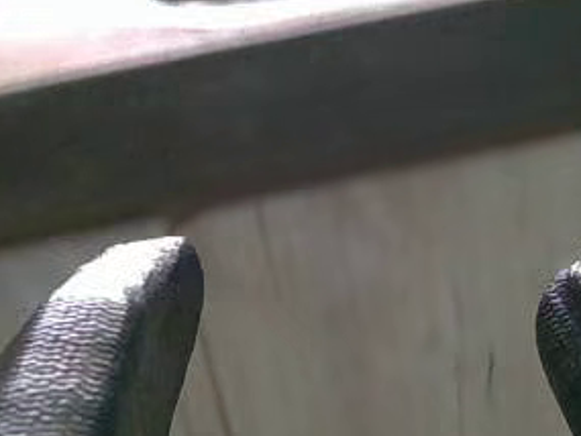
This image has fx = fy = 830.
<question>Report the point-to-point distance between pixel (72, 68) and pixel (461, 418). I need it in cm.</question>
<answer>33.6 cm</answer>
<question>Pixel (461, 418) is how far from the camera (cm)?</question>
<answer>55.6 cm</answer>
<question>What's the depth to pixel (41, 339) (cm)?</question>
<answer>7.2 cm</answer>
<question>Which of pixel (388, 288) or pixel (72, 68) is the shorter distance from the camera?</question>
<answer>pixel (72, 68)</answer>
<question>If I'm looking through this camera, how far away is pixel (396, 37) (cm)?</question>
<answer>40.8 cm</answer>
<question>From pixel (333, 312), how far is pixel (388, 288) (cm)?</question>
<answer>3.6 cm</answer>
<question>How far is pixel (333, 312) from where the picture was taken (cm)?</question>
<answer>50.3 cm</answer>
